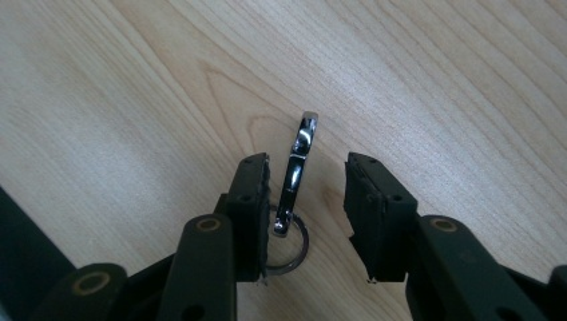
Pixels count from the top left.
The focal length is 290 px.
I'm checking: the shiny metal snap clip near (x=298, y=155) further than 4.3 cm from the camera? Yes
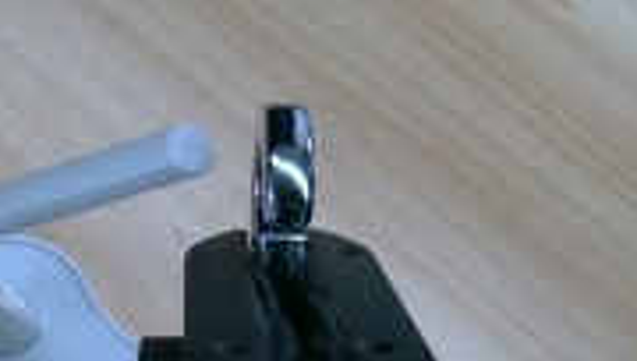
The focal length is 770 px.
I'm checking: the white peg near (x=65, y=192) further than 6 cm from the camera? Yes
